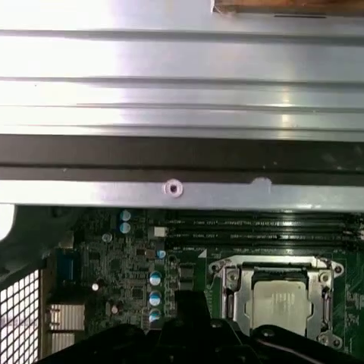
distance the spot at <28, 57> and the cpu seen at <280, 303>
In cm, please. About 28.0 cm apart.
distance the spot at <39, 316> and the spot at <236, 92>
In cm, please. About 22.3 cm apart.
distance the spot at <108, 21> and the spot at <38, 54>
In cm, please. About 6.5 cm apart.
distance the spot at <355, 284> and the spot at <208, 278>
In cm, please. About 11.3 cm apart.
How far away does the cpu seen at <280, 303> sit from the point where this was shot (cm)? It's about 22.1 cm away.
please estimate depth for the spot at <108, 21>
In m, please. Close to 0.249 m.
